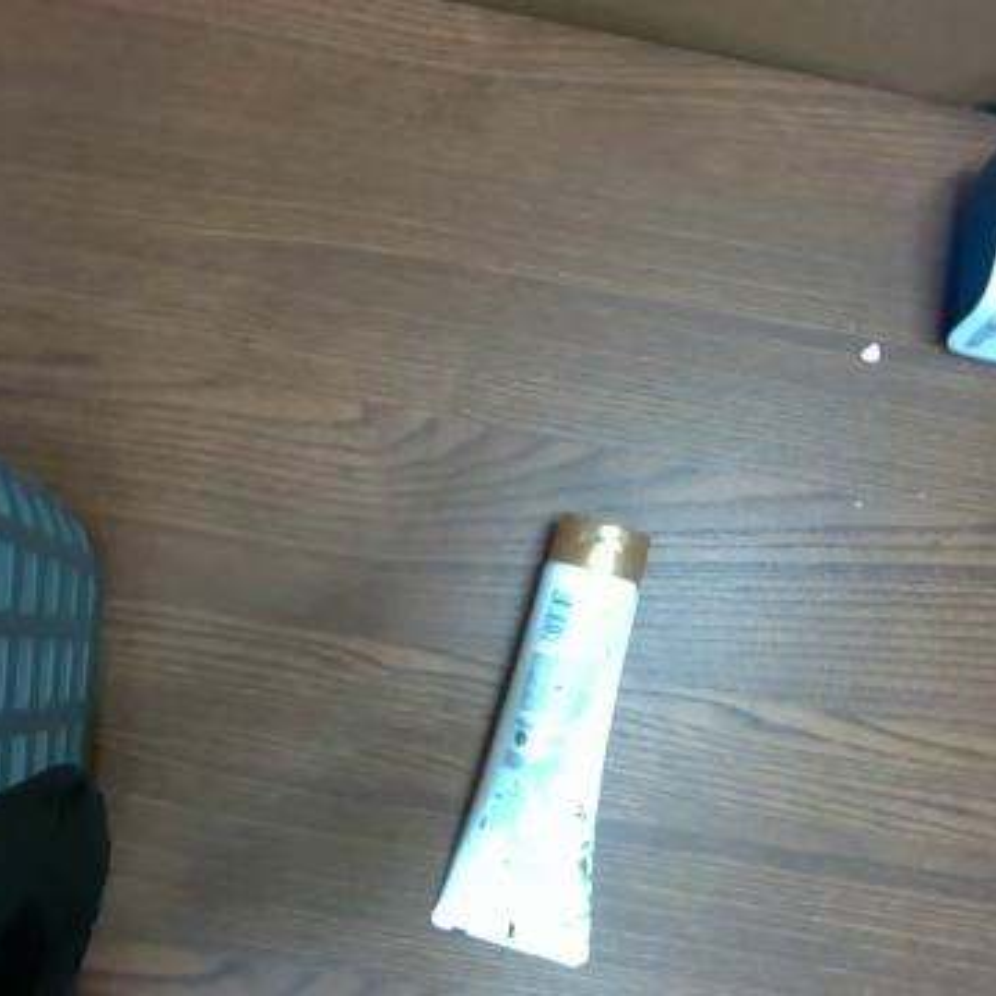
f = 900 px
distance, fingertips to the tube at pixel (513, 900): 37.4 centimetres
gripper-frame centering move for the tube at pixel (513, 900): left: 2.4 centimetres and down: 29.2 centimetres
